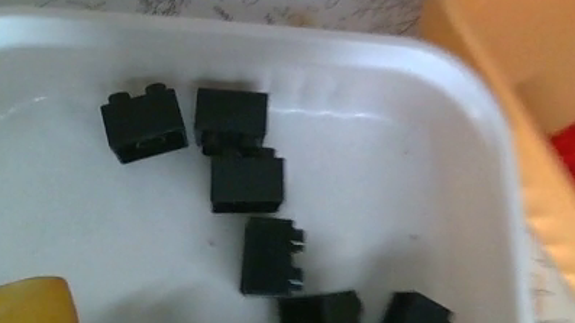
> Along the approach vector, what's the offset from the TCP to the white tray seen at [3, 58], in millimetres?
140 millimetres
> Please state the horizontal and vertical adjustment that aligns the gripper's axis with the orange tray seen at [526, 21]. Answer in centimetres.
10.6 centimetres to the right / 3.4 centimetres down
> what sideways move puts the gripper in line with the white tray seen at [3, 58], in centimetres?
13.9 centimetres to the left
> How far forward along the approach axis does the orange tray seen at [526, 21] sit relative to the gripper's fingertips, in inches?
9.8 inches
